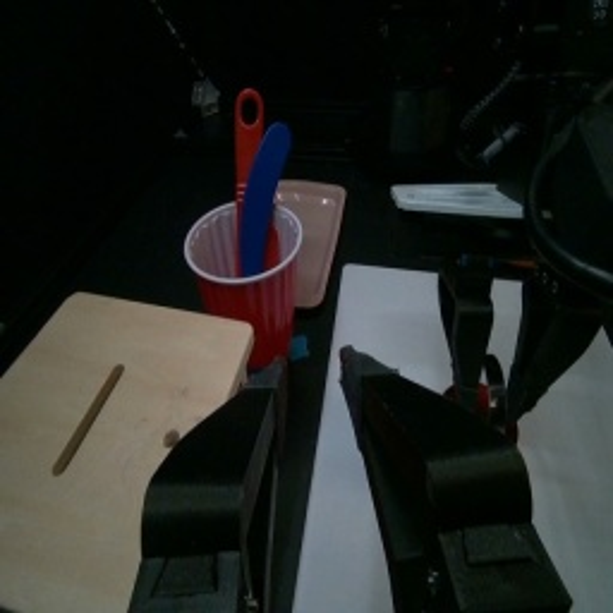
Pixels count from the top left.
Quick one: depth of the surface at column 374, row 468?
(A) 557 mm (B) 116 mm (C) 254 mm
(B)
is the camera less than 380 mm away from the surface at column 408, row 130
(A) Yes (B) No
(B)
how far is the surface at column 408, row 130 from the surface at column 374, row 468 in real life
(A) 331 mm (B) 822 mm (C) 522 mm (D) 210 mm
(C)
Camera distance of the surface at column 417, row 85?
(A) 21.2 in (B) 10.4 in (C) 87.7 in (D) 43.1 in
(A)
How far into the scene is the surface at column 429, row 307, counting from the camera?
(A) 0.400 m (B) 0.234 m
(A)
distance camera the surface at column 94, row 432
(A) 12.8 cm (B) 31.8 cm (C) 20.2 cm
(C)
